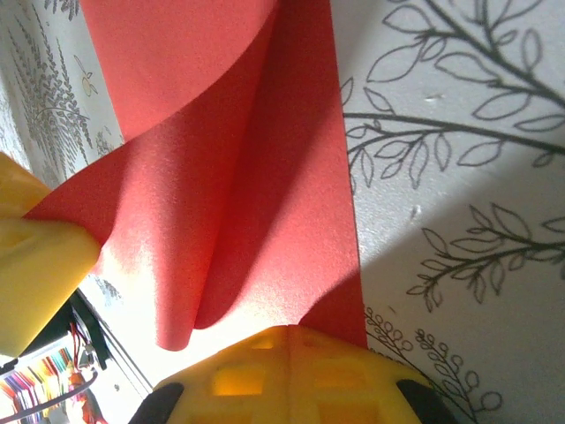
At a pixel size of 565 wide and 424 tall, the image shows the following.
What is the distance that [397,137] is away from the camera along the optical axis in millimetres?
54

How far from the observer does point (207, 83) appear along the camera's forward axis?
0.276ft

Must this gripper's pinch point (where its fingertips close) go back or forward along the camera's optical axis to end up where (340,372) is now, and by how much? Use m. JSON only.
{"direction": "back", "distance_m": 0.023}

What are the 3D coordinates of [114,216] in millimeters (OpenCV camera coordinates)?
(-45, 1, 90)

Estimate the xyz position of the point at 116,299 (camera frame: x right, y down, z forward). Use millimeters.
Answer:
(-121, 63, 244)

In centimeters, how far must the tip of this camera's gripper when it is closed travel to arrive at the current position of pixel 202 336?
5.8

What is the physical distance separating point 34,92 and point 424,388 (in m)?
0.264

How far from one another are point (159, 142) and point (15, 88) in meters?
0.265

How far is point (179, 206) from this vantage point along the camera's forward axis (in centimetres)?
8.5

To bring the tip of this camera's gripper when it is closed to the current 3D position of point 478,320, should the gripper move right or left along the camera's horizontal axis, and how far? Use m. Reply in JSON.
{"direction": "right", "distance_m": 0.030}

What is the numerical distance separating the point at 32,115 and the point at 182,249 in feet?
0.745

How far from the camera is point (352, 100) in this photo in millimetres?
58

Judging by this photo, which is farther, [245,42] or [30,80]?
[30,80]

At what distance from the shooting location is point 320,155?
0.215 ft

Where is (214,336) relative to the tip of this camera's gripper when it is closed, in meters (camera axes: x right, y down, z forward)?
(-0.028, 0.011, 0.036)

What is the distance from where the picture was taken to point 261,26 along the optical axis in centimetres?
6.4

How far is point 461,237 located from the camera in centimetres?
5.2

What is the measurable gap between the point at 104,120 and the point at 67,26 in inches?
1.57

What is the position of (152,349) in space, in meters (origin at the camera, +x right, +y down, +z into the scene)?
(-0.082, 0.085, 0.211)

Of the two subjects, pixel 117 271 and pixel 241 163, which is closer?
pixel 241 163

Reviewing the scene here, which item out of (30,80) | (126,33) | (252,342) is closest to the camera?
(252,342)

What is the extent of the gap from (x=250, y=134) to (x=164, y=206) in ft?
0.093

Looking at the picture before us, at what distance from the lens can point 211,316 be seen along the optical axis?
0.124 metres

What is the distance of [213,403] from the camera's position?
58 mm

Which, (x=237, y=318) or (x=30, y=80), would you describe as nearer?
(x=237, y=318)

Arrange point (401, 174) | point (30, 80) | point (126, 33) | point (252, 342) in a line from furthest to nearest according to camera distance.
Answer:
point (30, 80)
point (126, 33)
point (252, 342)
point (401, 174)
